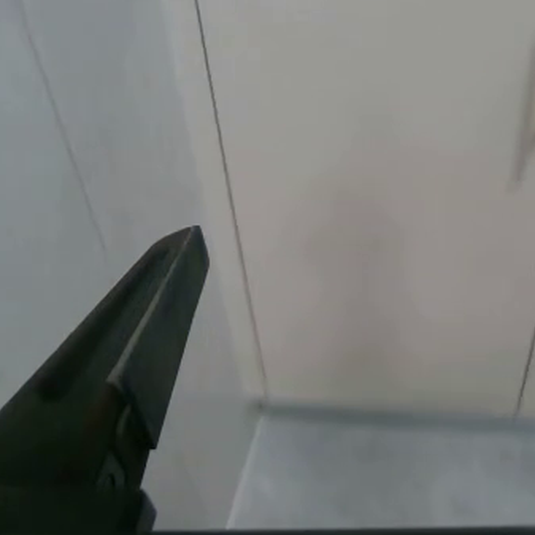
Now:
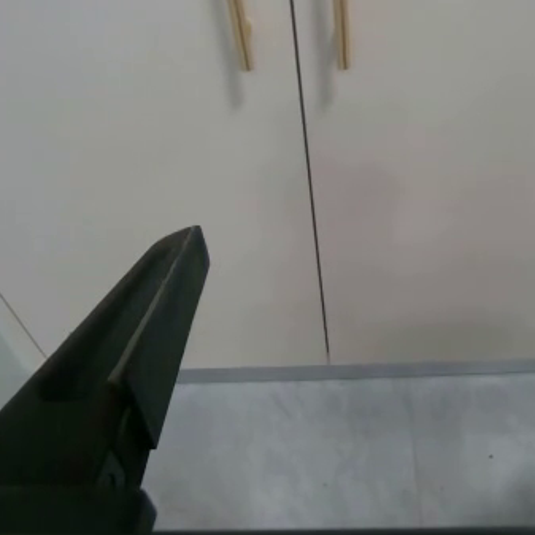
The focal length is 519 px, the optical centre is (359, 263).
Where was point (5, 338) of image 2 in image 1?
[244, 369]
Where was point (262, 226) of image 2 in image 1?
[503, 283]
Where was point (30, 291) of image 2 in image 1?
[286, 327]
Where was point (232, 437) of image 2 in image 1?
[413, 479]
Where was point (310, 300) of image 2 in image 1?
[519, 352]
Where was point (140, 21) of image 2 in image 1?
[470, 118]
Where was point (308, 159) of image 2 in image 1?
out of view
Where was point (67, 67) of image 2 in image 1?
[400, 148]
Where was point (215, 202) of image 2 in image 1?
[471, 260]
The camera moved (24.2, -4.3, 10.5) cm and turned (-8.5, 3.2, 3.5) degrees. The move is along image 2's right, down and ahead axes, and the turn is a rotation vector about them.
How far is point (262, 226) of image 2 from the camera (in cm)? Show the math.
Match in image 1: (503, 283)
Lens distortion: small
Without the rotation = (503, 283) rotated by (8.5, -3.2, -3.5) degrees = (472, 198)
Shift in x = 472 - 262 = 210 px
Pixels from centre = 472 - 359 = 113 px
Depth = (focal length · move right - pixels from centre · move ahead) / shift = (519 · 24.2 - 113 · 10.5) / 210 = (12559.8 - 1186.5) / 210 = 11373.3 / 210 = 54.2 cm
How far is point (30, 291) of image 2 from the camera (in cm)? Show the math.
Match in image 1: (286, 327)
Lens distortion: small
Without the rotation = (286, 327) rotated by (8.5, -3.2, -3.5) degrees = (259, 255)
Shift in x = 259 - 30 = 229 px
Pixels from centre = 259 - 359 = -100 px
Depth = (focal length · move right - pixels from centre · move ahead) / shift = (519 · 24.2 - (-100) · 10.5) / 229 = (12559.8 - (-1050)) / 229 = 13609.8 / 229 = 59.4 cm
